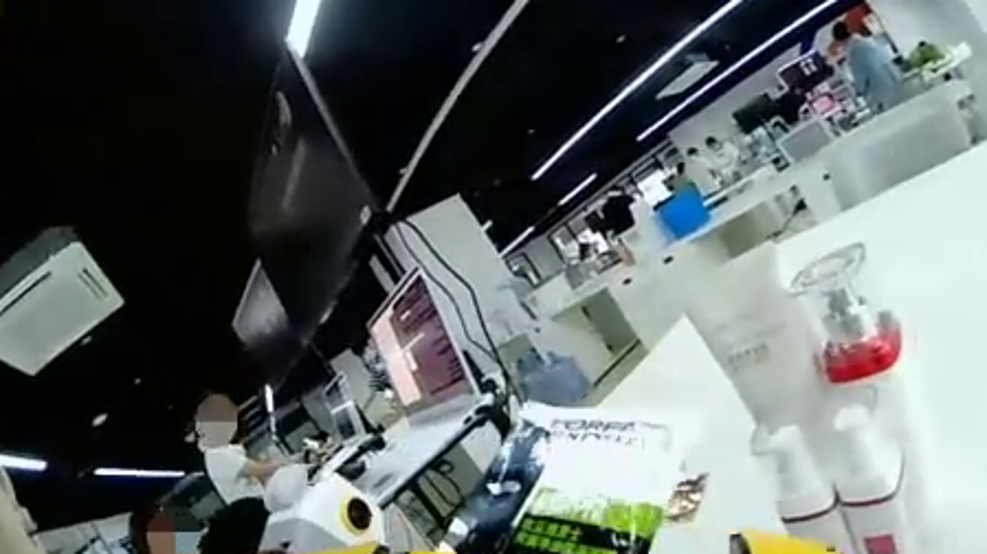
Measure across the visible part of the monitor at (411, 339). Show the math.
Real size: about 22.3 cm
Edges: (390, 294), (442, 404)
Apparent size = sqrt((442 - 390)^2 + (404 - 294)^2) = 122 px
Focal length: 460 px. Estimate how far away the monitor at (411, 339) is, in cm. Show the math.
Depth = focal length * real size / apparent size = 460 * 22.3 / 122 = 84.1 cm
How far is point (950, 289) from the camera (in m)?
0.35
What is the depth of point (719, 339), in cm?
22.0
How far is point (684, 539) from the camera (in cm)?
33.5
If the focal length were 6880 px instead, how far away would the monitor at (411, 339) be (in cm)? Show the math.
Depth = focal length * real size / apparent size = 6880 * 22.3 / 122 = 1257.6 cm
